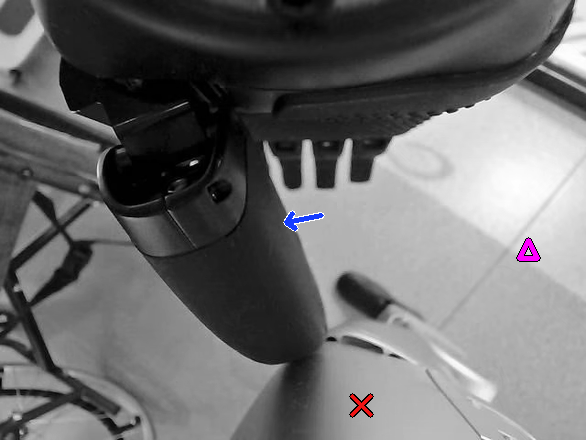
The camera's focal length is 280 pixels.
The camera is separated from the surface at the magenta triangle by 22.0 inches.
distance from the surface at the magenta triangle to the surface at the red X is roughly 26.6 inches
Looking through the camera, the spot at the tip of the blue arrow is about 3.0 inches away.
